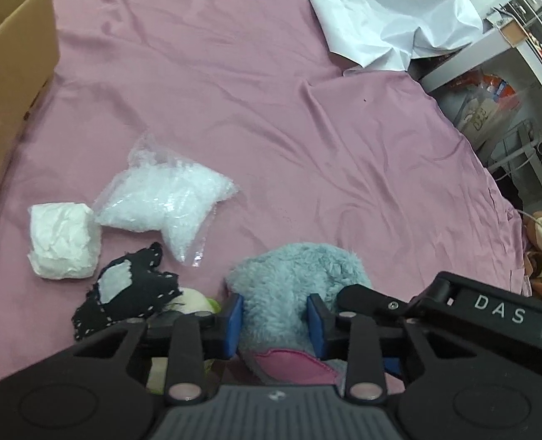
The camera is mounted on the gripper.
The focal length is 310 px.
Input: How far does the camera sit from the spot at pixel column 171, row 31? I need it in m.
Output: Somewhere near 0.261 metres.
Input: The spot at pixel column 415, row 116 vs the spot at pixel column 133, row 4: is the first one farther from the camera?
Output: Yes.
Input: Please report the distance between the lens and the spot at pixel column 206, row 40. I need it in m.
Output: I'd estimate 0.275 metres.
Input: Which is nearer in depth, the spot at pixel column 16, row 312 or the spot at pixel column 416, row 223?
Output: That's the spot at pixel column 16, row 312.
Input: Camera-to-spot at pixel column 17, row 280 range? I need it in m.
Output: 0.136 metres from the camera.
